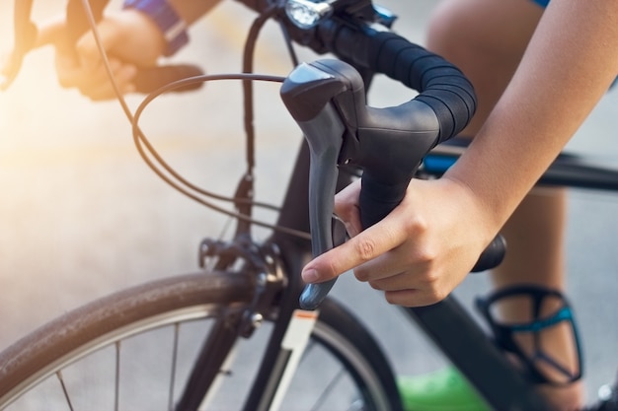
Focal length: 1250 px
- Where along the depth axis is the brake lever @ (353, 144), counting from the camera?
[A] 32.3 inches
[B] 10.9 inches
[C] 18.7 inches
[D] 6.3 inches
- [A] 32.3 inches
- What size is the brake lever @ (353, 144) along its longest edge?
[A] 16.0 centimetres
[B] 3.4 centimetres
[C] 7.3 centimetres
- [A] 16.0 centimetres
